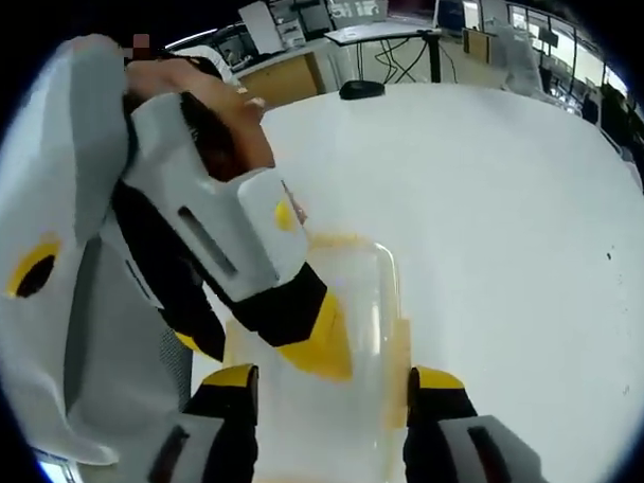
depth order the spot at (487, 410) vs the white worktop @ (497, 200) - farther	the white worktop @ (497, 200)
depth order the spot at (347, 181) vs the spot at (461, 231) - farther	the spot at (347, 181)
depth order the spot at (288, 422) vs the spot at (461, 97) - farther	the spot at (461, 97)
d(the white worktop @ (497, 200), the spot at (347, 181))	19.3 centimeters
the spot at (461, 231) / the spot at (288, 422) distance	25.7 centimeters
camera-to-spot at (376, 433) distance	13.2 centimeters
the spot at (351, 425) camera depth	14.2 centimeters
